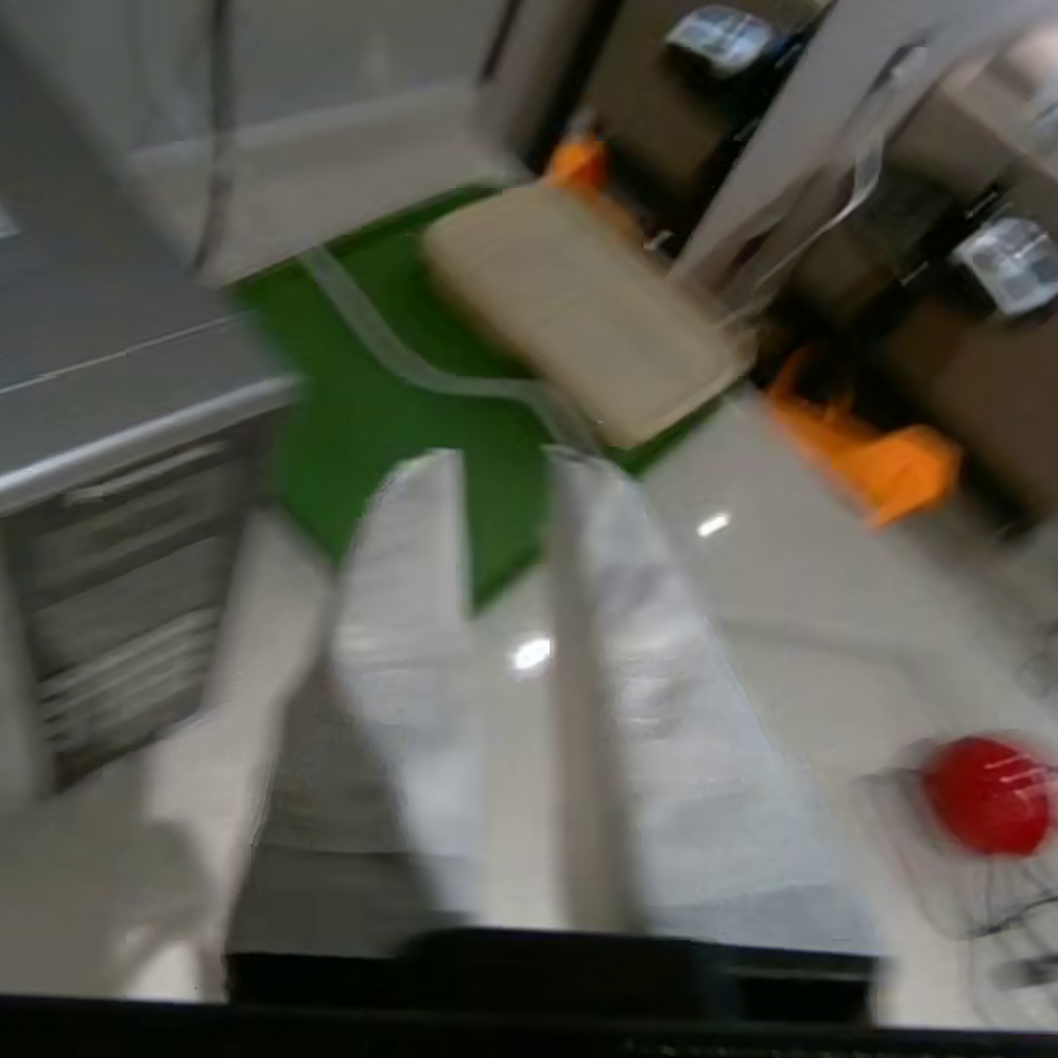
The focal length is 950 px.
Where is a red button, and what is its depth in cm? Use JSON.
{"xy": [988, 792], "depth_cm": 59.3}
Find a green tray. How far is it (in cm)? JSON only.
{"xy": [378, 397], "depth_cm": 71.2}
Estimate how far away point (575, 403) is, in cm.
74.2
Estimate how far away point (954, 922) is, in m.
0.59
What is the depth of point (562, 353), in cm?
75.3
